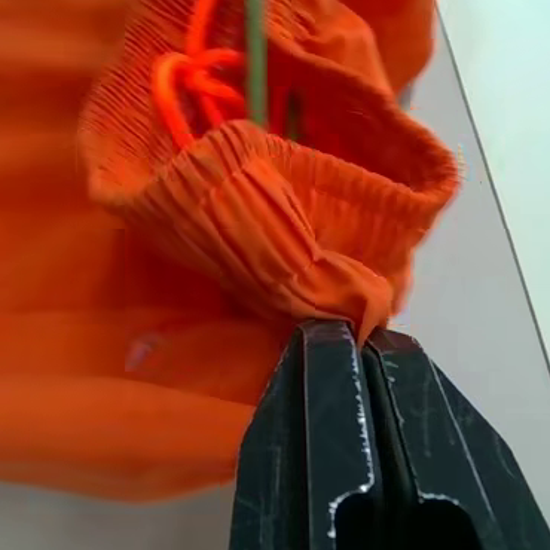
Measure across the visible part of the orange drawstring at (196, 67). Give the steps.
Actual span ≈ 2.0 cm
Edges: (152, 89), (234, 50)
Span in pixels = sqrt((234 - 152)^2 + (89 - 50)^2) = 91 px
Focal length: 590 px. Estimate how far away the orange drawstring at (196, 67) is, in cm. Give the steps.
Depth = focal length * actual span / span in pixels = 590 * 2.0 / 91 = 13.0 cm
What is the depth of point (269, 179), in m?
0.10
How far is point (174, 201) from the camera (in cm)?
9.3
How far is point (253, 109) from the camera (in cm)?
11.8
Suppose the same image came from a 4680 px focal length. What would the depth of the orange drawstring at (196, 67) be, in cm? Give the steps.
Depth = focal length * actual span / span in pixels = 4680 * 2.0 / 91 = 102.9 cm
